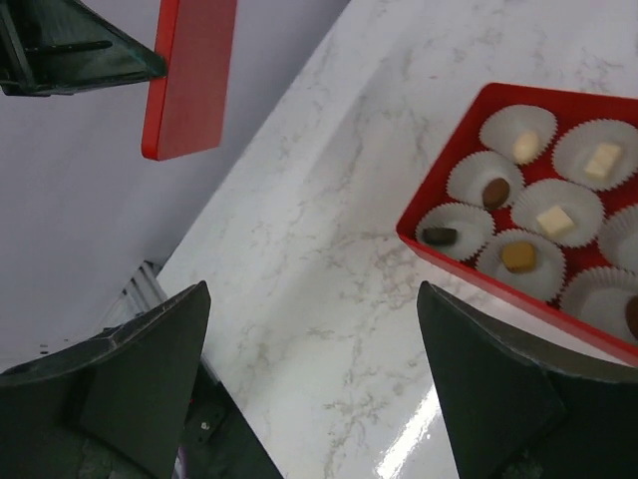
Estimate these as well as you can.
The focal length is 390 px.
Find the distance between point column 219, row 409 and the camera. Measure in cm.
52.5 cm

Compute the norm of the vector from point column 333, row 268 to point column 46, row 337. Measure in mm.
610 mm

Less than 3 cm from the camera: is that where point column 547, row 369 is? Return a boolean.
false

